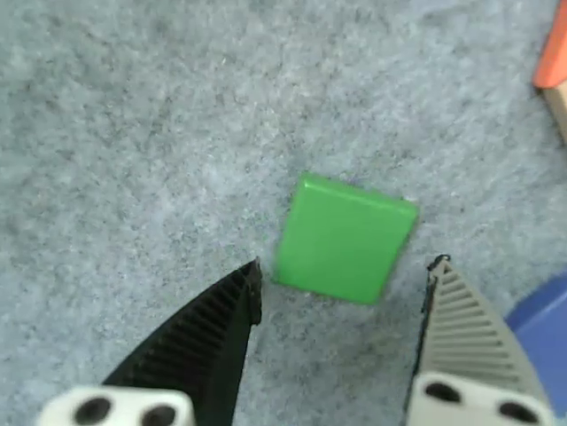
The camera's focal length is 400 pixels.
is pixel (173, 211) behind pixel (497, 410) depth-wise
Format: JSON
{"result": true}
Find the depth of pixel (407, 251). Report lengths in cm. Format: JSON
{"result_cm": 13.0}
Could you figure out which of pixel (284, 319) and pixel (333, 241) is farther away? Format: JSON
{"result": "pixel (284, 319)"}
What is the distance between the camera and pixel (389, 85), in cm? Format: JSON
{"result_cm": 10.9}
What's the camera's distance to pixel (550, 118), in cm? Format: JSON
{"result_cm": 11.2}
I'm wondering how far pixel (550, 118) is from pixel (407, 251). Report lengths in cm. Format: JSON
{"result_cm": 5.5}
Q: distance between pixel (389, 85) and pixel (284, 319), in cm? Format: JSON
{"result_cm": 8.4}
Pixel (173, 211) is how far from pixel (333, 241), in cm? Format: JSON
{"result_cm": 5.0}
